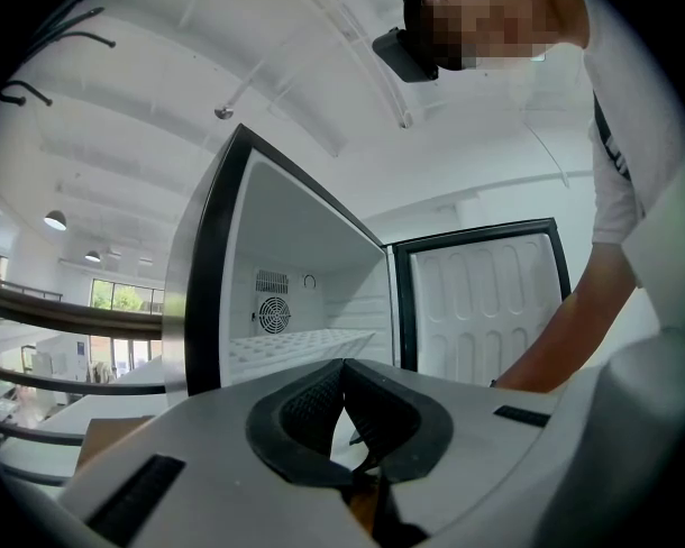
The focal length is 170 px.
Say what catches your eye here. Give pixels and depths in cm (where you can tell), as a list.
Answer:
- door (487, 307): 32.1 cm
- white shelf (285, 349)
- open fridge (207, 273)
- round fan vent (274, 316): 38.3 cm

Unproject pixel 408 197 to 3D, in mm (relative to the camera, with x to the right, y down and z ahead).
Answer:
(791, -933, 1878)

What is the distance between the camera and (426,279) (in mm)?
402

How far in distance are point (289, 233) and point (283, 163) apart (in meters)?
0.137

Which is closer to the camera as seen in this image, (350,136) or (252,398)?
(252,398)

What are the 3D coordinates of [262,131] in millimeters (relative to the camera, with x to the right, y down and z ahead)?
(-1265, -2252, 2080)

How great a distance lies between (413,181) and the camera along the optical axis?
1.847 m

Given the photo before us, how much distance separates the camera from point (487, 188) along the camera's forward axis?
54.80 inches

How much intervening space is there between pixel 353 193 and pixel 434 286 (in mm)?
2309

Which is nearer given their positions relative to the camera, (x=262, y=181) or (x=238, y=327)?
(x=262, y=181)

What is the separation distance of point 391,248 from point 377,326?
0.213 meters

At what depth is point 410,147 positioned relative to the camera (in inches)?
75.47

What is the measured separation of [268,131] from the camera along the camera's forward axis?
210.3 cm

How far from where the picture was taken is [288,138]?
7.470 feet

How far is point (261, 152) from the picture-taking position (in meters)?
0.146

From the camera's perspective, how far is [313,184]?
22.2 centimetres

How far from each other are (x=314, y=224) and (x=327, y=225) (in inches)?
0.87

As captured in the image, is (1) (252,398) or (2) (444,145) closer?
(1) (252,398)
